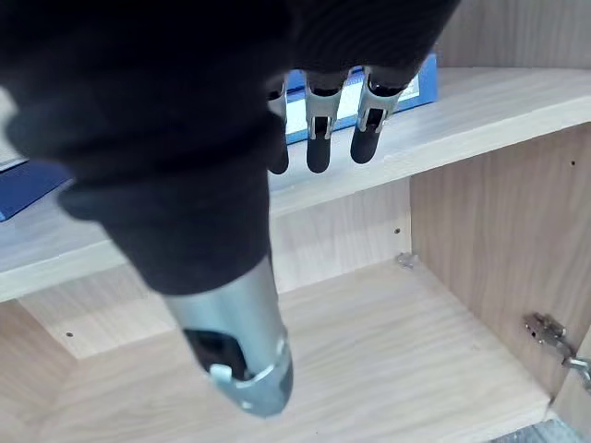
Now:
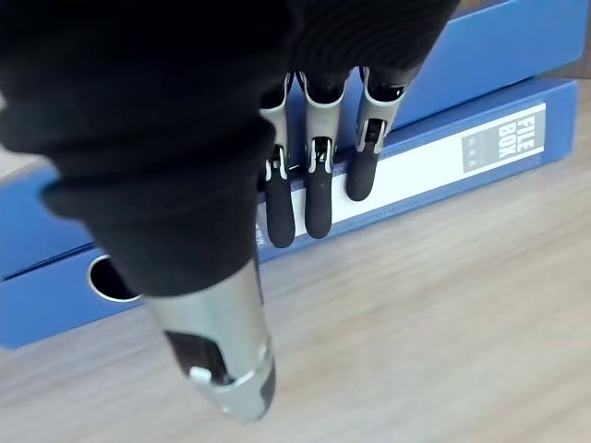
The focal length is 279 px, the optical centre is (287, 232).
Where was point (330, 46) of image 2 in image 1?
on the gripper
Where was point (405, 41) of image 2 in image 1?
on the gripper
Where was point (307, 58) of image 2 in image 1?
on the gripper
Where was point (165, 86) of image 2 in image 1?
on the gripper
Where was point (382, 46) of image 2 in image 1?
on the gripper
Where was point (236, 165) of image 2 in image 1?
on the gripper
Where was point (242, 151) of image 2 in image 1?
on the gripper
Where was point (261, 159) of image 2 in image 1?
on the gripper
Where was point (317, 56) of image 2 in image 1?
on the gripper
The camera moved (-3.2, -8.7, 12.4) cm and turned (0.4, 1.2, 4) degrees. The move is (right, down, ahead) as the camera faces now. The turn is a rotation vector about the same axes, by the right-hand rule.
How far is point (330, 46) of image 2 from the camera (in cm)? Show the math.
Match in image 1: it moves with the camera, so can't triangulate
Depth by eye ≈ 5.7 cm
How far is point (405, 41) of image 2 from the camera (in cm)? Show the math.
Match in image 1: it moves with the camera, so can't triangulate
Depth by eye ≈ 6.0 cm
